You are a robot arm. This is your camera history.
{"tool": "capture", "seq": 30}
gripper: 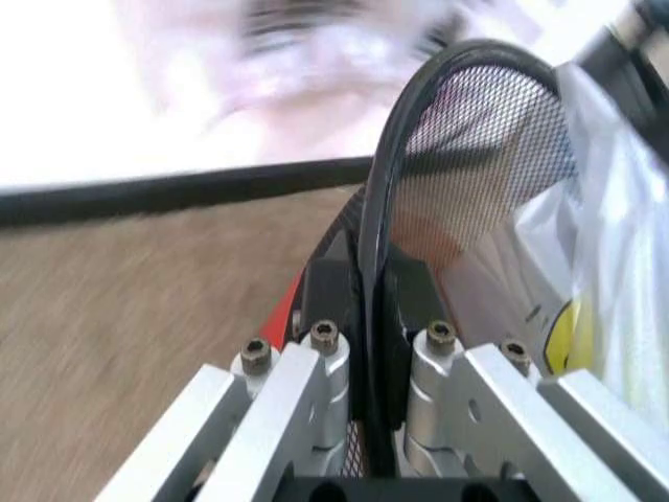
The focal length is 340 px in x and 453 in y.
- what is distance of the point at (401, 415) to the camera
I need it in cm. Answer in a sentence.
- It's about 10.0 centimeters away.
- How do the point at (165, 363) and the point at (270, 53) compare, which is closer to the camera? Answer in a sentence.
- The point at (270, 53) sits closer.
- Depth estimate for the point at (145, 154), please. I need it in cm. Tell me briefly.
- Maybe 33.0 centimeters.
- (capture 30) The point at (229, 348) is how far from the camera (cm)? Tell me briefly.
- Around 39.0 centimeters.
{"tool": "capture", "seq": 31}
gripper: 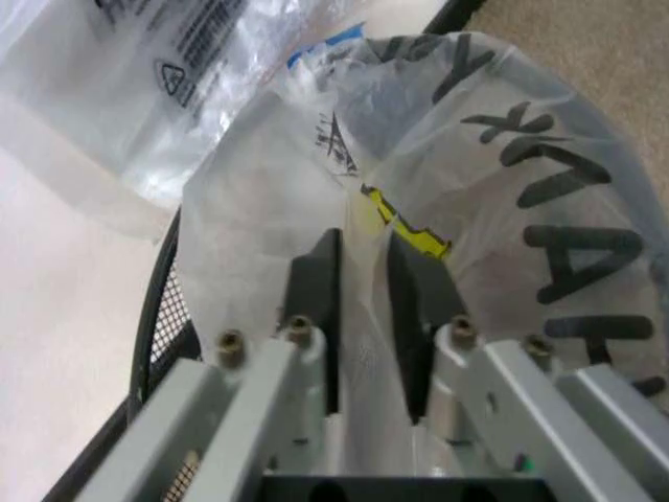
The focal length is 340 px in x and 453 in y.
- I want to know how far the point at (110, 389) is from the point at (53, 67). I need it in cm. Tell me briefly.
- 31.0 centimeters or so.
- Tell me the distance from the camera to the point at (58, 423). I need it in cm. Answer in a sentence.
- The depth is 38.4 centimeters.
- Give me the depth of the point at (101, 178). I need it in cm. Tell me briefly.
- Around 23.5 centimeters.
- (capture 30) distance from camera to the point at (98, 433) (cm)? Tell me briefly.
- About 31.1 centimeters from the camera.
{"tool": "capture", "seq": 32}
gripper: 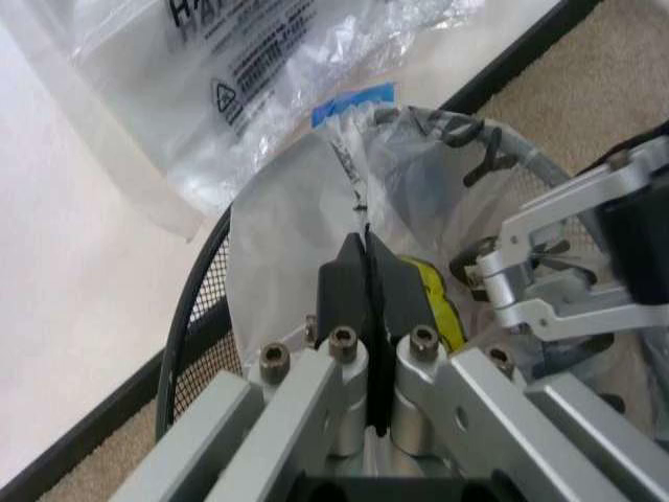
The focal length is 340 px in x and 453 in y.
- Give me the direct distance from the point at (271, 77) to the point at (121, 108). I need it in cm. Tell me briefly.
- ~12.1 centimeters
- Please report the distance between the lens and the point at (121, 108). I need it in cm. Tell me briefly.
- Estimated at 22.8 centimeters.
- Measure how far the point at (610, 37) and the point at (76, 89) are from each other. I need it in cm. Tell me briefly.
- roughly 69.9 centimeters
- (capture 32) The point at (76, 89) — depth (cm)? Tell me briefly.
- Depth: 20.8 centimeters.
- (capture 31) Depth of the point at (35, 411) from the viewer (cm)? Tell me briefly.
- Somewhere near 36.0 centimeters.
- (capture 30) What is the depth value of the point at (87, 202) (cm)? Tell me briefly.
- About 33.9 centimeters.
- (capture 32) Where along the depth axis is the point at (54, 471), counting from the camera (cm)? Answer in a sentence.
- The depth is 44.8 centimeters.
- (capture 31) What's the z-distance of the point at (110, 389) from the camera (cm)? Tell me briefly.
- About 40.7 centimeters from the camera.
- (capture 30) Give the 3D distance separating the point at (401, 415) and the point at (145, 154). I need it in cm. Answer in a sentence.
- They're about 32.5 centimeters apart.
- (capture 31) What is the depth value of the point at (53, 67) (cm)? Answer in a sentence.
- I'd say 19.9 centimeters.
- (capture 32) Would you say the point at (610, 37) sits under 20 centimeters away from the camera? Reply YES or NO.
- NO
